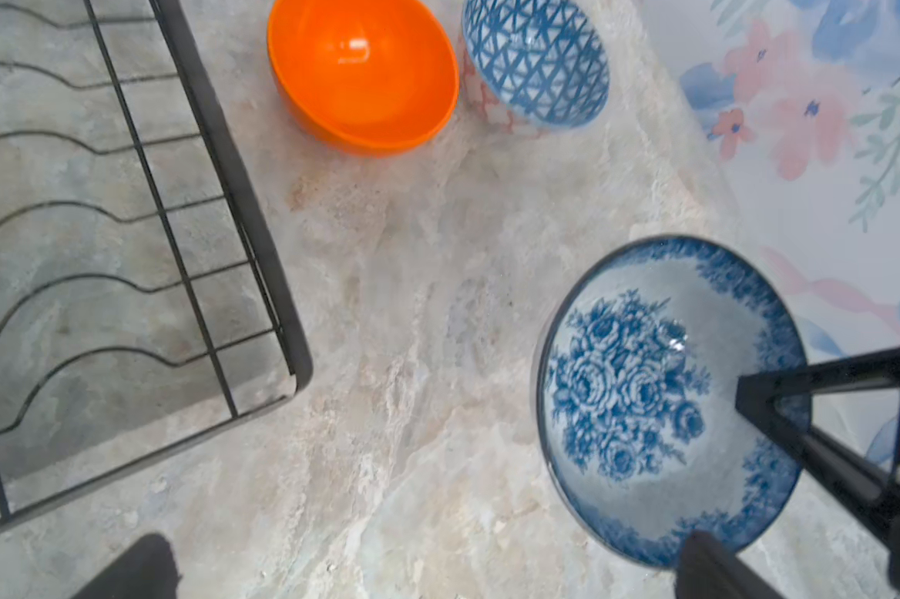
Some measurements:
The blue-and-white floral bowl seen at column 643, row 398 is on the left or the right of the end effector?
Right.
From where this photo was taken, how far away is the blue-and-white floral bowl seen at column 643, row 398 (centimeters)? No need to be exact. Don't use digits.
Twenty-four centimetres.
